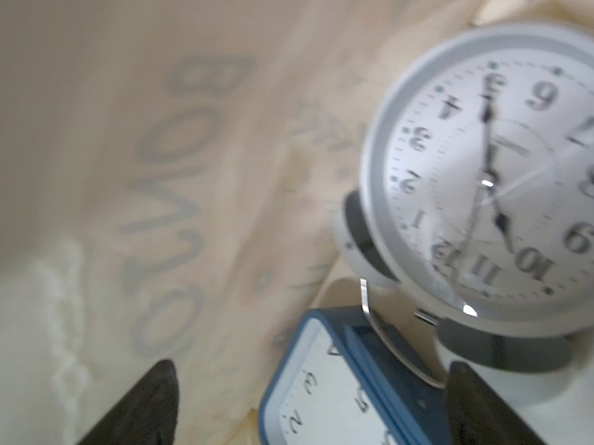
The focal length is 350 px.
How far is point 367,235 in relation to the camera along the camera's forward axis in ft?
0.520

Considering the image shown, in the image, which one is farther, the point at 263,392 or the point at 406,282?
the point at 263,392

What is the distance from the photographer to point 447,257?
13.9 cm

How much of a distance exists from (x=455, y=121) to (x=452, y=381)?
87mm

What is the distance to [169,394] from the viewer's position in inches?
3.81

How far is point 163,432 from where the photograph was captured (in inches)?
3.74

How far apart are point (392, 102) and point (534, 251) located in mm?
74

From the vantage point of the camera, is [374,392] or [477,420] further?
[374,392]

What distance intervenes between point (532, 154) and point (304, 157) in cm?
8.9

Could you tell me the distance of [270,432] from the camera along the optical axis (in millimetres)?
230

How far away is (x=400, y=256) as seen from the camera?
14.7 cm

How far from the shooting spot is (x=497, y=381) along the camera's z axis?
0.129 m

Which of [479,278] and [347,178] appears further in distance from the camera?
[347,178]

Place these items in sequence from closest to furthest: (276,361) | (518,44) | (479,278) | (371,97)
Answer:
(518,44), (479,278), (371,97), (276,361)

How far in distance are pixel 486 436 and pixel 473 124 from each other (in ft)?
0.319

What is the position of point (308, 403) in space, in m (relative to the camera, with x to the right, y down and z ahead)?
(0.008, 0.098, 0.213)

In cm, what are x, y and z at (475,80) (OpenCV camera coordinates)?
(6.7, -5.0, 12.4)

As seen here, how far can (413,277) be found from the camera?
0.469 feet

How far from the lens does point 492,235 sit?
0.424ft

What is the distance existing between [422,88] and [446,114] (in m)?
0.014

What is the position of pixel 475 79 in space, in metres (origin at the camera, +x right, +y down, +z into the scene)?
(0.067, -0.050, 0.124)

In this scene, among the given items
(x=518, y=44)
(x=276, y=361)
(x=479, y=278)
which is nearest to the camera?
(x=518, y=44)
